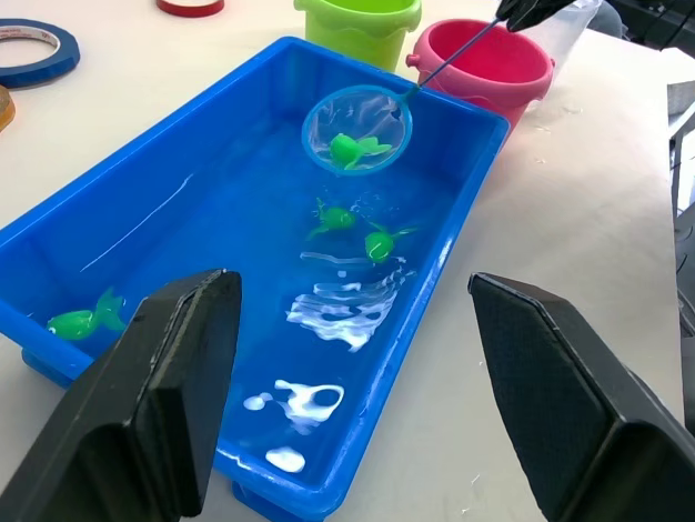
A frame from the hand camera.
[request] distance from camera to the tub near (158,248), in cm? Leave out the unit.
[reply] 26.1
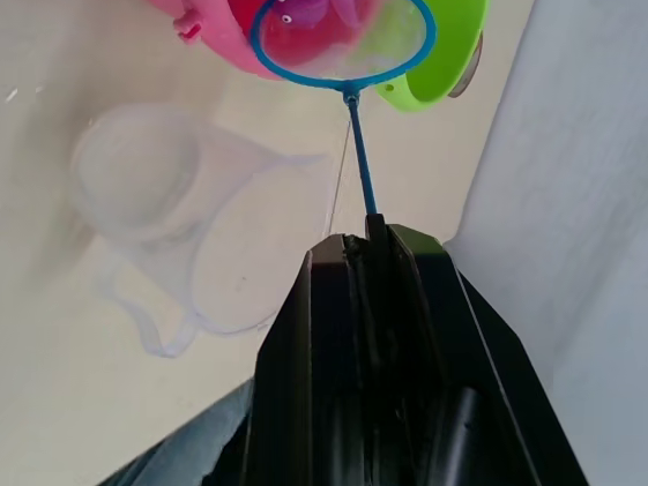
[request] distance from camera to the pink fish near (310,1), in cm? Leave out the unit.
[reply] 16.7
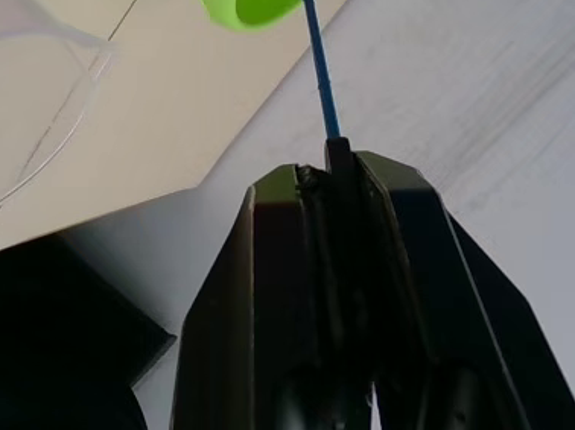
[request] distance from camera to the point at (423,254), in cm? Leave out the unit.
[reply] 6.6
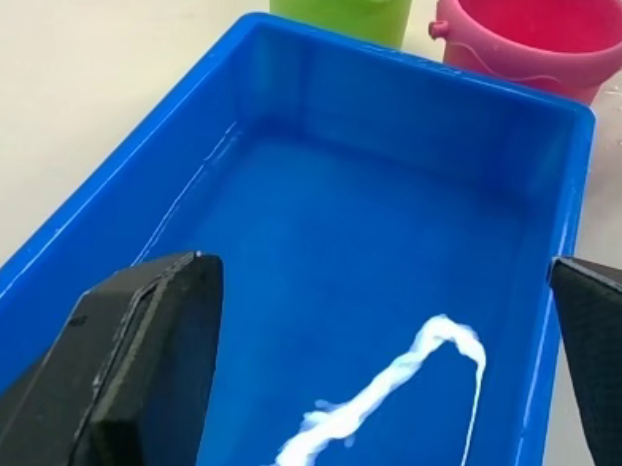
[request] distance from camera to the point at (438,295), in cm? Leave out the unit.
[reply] 28.2
